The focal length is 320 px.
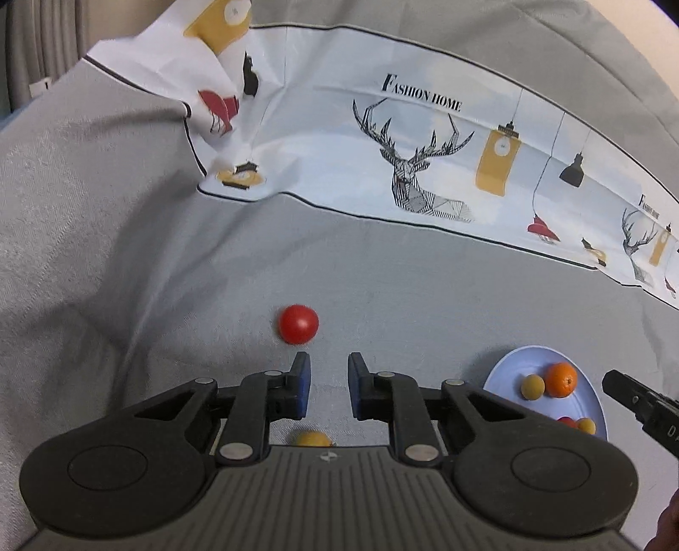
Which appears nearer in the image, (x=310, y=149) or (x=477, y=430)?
(x=477, y=430)

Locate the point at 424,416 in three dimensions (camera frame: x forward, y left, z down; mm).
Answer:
(75, -24, 35)

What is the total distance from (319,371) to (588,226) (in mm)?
621

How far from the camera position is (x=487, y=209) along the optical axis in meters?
0.442

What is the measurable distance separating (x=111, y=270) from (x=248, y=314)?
0.123 metres

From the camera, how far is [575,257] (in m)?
0.423

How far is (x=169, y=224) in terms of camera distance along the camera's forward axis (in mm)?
279

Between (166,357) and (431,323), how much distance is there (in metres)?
0.245

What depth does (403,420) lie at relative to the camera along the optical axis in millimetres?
74

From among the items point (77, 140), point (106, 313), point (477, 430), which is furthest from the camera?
point (106, 313)

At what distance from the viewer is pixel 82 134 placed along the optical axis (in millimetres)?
139

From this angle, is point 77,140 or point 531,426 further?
point 77,140

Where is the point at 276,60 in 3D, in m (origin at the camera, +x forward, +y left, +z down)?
(0.344, 0.075, -0.301)

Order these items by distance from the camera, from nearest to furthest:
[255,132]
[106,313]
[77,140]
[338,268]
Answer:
1. [77,140]
2. [106,313]
3. [338,268]
4. [255,132]

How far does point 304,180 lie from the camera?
37.1 cm

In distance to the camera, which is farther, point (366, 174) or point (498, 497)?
point (366, 174)

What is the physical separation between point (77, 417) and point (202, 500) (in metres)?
0.163

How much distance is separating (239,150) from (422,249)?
28.8 cm

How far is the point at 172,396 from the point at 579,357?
436 millimetres

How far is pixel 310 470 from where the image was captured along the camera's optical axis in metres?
0.055

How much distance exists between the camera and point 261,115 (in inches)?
15.64

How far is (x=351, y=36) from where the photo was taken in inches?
12.68

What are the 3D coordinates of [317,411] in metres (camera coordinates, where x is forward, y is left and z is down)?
(0.230, 0.011, 0.099)
